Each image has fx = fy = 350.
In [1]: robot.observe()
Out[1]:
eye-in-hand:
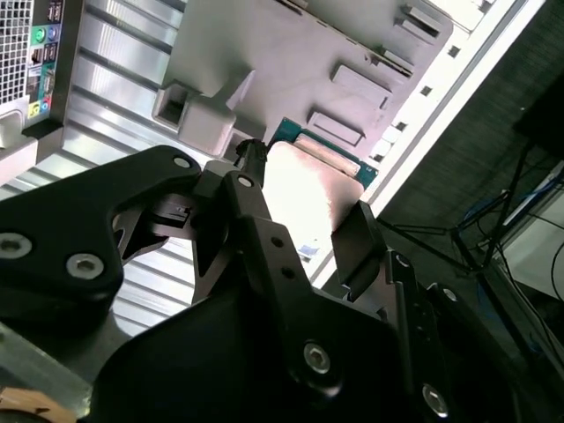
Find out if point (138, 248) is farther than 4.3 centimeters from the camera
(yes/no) Yes
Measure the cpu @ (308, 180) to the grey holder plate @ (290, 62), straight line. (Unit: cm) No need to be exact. 21 centimeters
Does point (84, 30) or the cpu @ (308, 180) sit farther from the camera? Point (84, 30)
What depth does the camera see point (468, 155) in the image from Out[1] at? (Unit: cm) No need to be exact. 122 centimeters
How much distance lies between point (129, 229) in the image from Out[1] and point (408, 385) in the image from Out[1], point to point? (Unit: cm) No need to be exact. 8 centimeters
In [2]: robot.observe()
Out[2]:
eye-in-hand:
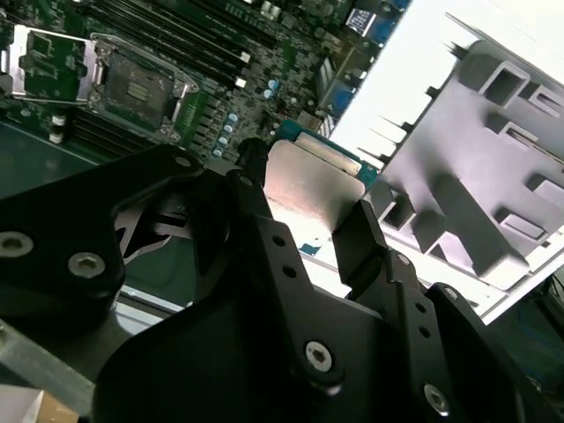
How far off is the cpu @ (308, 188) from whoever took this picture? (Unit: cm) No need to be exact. 15 centimeters
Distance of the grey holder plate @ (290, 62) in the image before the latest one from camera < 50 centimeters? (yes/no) Yes
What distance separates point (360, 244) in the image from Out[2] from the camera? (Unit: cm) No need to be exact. 14 centimeters
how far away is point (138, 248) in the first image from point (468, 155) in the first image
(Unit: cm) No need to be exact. 134 centimeters
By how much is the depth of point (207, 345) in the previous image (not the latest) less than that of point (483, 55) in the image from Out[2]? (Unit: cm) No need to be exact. 24 centimeters
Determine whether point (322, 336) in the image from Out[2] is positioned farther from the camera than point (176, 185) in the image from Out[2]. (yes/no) No
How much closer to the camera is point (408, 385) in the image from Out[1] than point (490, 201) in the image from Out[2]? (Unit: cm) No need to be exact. 32 centimeters
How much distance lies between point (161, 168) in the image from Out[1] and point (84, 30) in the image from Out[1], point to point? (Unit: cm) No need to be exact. 31 centimeters
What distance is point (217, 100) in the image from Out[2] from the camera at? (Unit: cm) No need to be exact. 33 centimeters
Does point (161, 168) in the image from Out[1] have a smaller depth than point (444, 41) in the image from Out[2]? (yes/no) Yes
